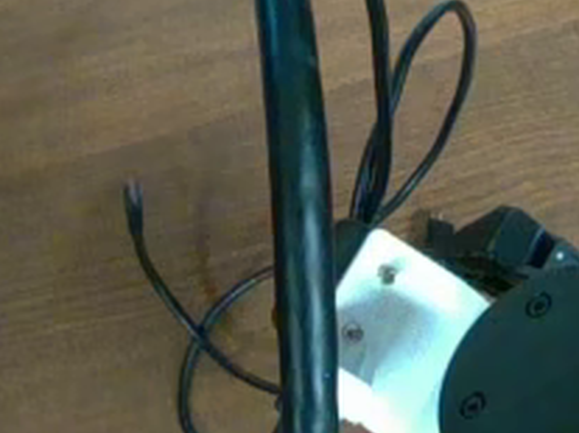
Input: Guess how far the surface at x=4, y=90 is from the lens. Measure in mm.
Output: 574 mm
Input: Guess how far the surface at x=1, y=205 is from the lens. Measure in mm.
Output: 553 mm
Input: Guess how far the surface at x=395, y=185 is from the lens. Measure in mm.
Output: 527 mm
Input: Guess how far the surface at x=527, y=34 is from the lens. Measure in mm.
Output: 544 mm
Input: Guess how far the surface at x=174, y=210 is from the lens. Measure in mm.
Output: 539 mm
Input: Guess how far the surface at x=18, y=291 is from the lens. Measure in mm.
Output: 537 mm
